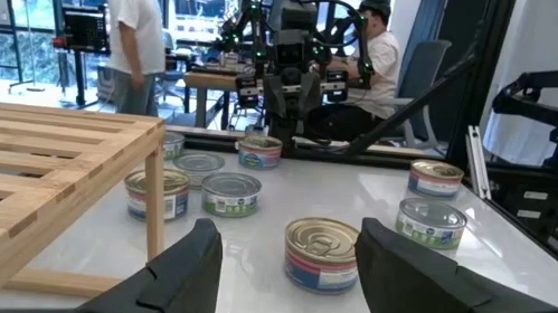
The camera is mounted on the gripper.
How far forward until the jaws are level with the tin located at column 232, row 189 (metres)?
About 0.334 m, forward only.
In the end effector's frame, what is the left/right and up/down move toward the can located at column 321, row 265 (metres)?
Shift it 0.050 m to the right and 0.132 m down.
Which way is the tin located at column 232, row 189 from the gripper, left or right?
Should be left.
How much more forward travel do the fingers need to be level with the can located at column 321, row 265 (metres)?
Around 0.182 m forward.
